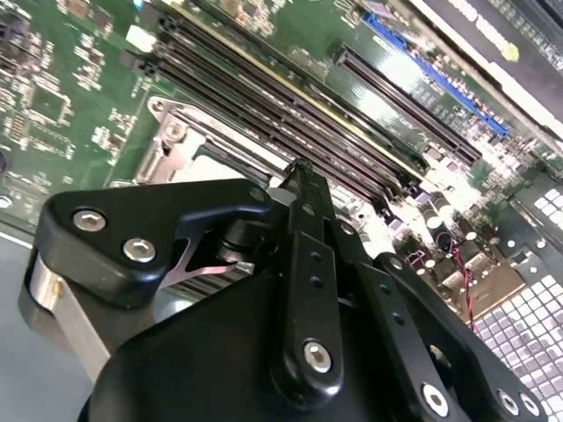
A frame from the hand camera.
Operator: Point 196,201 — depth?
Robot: Approximately 9.8 cm.
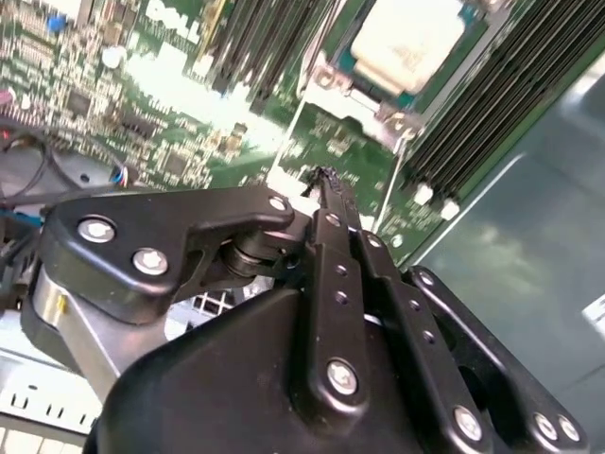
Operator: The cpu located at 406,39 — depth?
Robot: Approximately 17.8 cm.
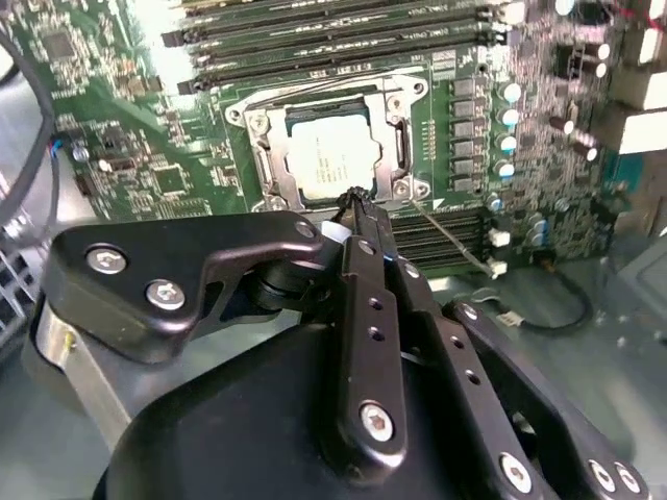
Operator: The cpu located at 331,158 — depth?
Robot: Approximately 21.8 cm.
